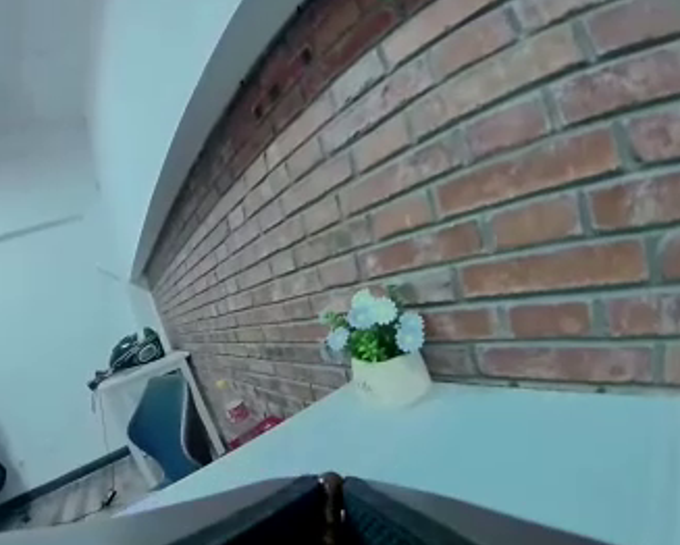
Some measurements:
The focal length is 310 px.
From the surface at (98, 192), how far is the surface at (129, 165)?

1816 millimetres

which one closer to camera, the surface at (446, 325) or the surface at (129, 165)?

the surface at (446, 325)

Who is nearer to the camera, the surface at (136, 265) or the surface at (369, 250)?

the surface at (369, 250)

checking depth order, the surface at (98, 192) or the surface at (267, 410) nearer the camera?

the surface at (267, 410)

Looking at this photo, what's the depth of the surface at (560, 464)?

235 millimetres

